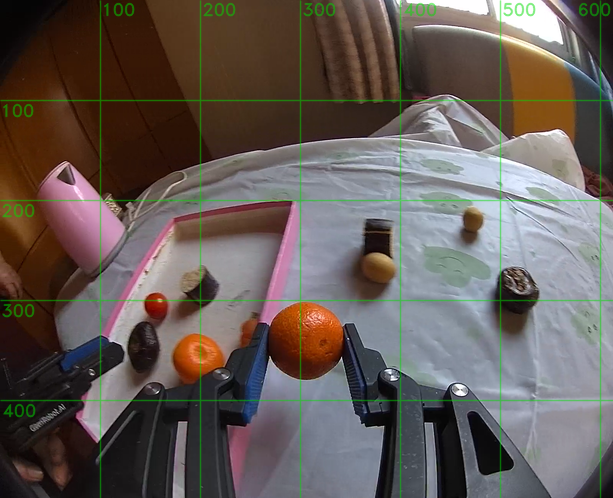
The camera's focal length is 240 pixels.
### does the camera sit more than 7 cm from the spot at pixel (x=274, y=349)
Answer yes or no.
Yes

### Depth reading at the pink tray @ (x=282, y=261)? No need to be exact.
21 cm

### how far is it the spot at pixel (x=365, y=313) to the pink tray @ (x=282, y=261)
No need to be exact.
8 cm

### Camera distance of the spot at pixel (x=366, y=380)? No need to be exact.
8 cm

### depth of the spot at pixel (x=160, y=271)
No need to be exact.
27 cm

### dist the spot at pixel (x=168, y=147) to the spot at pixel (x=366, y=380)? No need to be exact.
167 cm

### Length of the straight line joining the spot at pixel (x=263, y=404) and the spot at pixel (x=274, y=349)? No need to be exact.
7 cm

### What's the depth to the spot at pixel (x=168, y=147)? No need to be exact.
121 cm

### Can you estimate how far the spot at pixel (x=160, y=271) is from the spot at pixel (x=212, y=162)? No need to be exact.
34 cm

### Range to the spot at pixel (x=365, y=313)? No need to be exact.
18 cm

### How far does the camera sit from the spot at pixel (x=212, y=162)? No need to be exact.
49 cm

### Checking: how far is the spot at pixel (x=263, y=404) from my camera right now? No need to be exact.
15 cm

